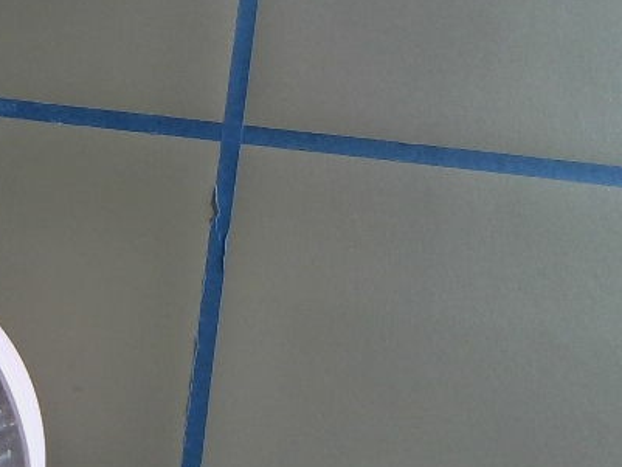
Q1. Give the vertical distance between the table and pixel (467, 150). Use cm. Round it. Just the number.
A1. 0

